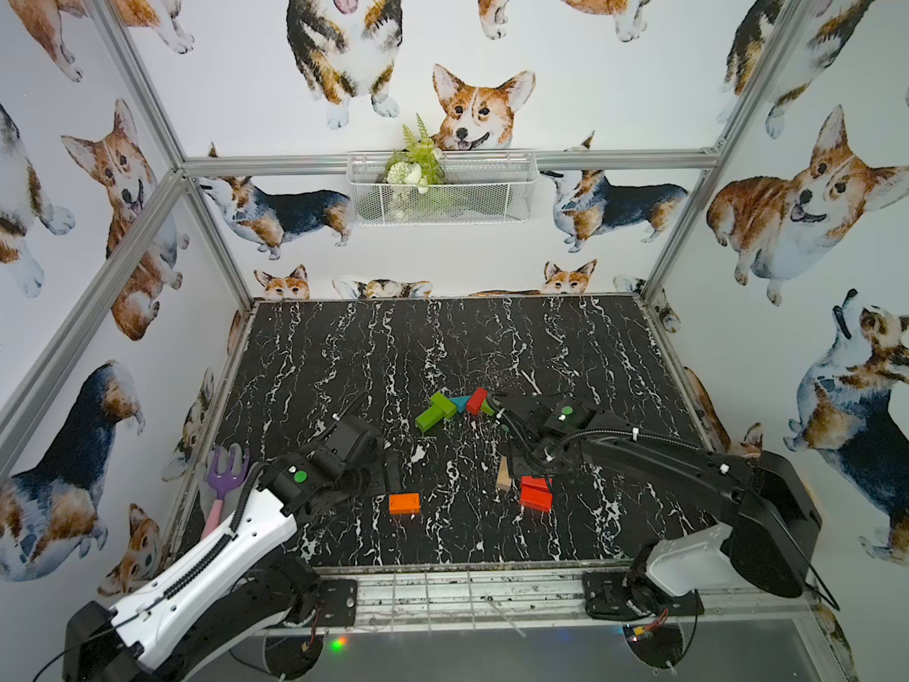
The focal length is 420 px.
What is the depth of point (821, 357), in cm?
74.4
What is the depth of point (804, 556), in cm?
39.4
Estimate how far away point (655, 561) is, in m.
0.636
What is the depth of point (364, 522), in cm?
84.7
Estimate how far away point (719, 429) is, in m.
1.006
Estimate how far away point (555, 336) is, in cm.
115.3
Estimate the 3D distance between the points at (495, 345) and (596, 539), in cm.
50.6
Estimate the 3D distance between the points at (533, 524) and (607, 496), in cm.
17.1
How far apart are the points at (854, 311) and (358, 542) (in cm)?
94.4
